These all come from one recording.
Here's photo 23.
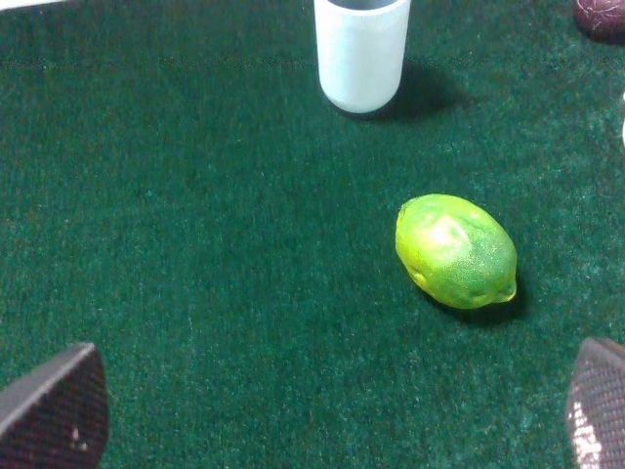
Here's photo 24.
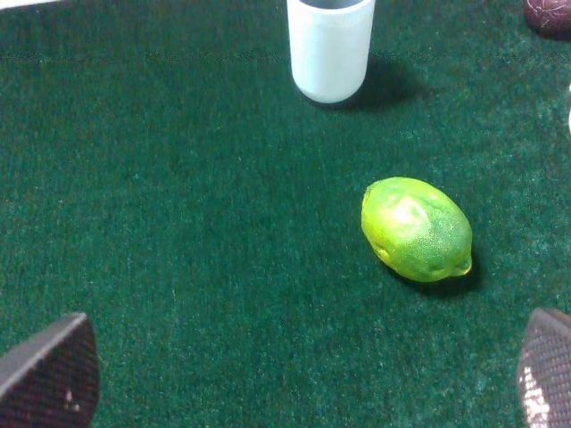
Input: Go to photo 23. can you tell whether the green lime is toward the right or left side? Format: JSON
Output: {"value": "right"}
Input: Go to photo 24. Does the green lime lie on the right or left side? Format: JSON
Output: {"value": "right"}
